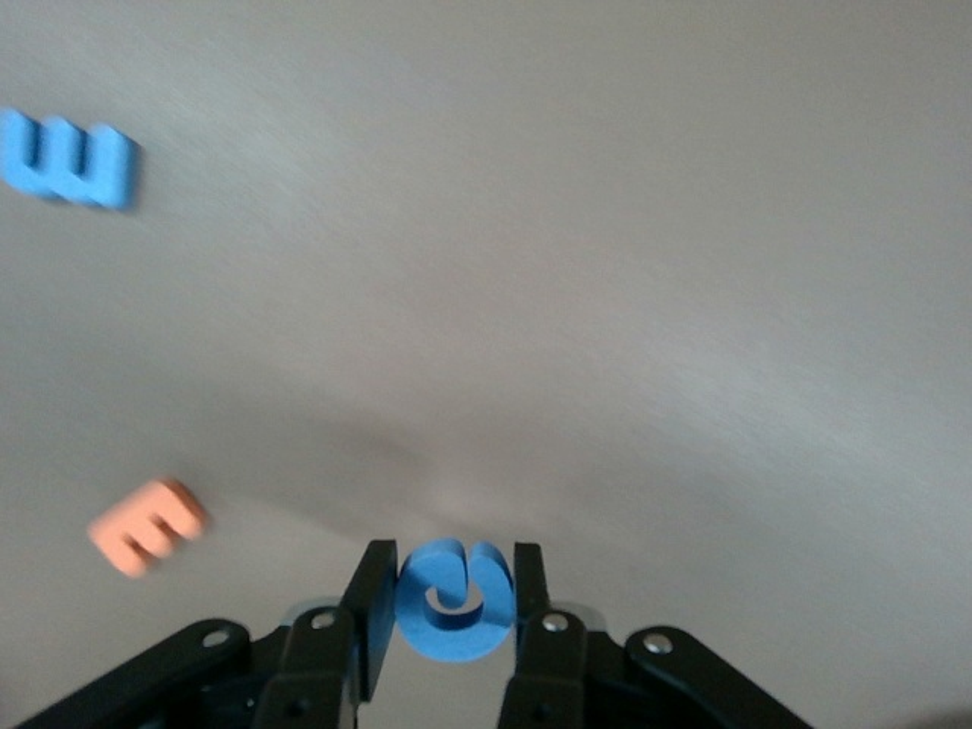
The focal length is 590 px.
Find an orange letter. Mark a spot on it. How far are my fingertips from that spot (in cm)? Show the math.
Where the fingertips would meet: pixel (453, 593), depth ≈ 16.4 cm
Orange letter: pixel (146, 524), depth ≈ 19.7 cm
Forward = object depth - fingertip depth = 19.7 - 16.4 = 3.3 cm
Right of the fingertips ≈ -10.6 cm
Down from the fingertips ≈ -1.0 cm
Total distance = √(forward² + right² + down²) = √(3.3² + (-10.6)² + (-1.0)²) = 11.1 cm
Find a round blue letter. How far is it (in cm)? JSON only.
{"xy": [450, 602], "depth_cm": 14.7}
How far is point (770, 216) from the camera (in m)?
0.213
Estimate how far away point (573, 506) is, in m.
0.219
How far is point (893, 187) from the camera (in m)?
0.216
